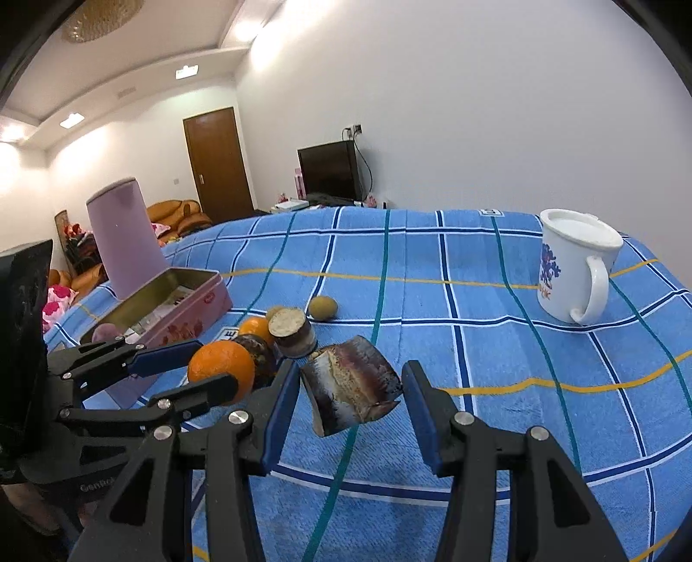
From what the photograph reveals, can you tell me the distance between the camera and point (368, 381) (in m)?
0.11

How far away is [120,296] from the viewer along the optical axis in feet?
1.24

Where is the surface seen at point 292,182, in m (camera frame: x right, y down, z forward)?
(-0.631, -1.286, 2.719)

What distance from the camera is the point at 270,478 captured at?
132mm

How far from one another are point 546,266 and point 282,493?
11.58 inches

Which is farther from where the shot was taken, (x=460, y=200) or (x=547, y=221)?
(x=460, y=200)

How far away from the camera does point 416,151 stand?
4.352 ft

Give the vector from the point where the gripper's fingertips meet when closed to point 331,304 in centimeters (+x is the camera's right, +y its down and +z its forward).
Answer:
(-1.9, -2.9, 13.8)

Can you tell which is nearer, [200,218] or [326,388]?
[326,388]

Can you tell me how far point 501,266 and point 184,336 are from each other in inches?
15.07

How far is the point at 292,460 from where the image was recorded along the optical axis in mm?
143

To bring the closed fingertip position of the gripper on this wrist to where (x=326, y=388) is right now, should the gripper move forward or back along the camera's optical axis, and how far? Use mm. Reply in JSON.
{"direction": "back", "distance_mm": 23}

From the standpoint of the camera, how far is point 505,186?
3.305 feet

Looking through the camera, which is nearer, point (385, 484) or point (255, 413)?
point (255, 413)

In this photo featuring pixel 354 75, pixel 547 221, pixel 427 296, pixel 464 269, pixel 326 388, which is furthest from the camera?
pixel 354 75

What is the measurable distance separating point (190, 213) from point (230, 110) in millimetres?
1903

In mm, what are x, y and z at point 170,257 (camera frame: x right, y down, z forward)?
(-406, -91, 500)

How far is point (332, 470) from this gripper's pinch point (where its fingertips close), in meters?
0.07

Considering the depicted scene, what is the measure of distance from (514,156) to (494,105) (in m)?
0.26

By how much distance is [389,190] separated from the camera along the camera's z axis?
164.4cm

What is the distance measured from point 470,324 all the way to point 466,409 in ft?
0.31

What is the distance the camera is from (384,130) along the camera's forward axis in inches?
56.38

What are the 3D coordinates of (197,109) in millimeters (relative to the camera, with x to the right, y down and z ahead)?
(-2452, -3031, 2939)

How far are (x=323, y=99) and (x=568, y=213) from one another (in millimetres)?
2189

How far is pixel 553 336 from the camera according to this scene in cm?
19.2

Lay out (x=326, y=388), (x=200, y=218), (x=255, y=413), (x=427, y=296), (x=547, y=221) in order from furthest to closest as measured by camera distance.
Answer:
(x=200, y=218), (x=427, y=296), (x=547, y=221), (x=326, y=388), (x=255, y=413)

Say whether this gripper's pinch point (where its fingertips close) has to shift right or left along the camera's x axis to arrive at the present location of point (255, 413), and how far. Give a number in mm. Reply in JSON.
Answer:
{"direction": "left", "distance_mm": 33}
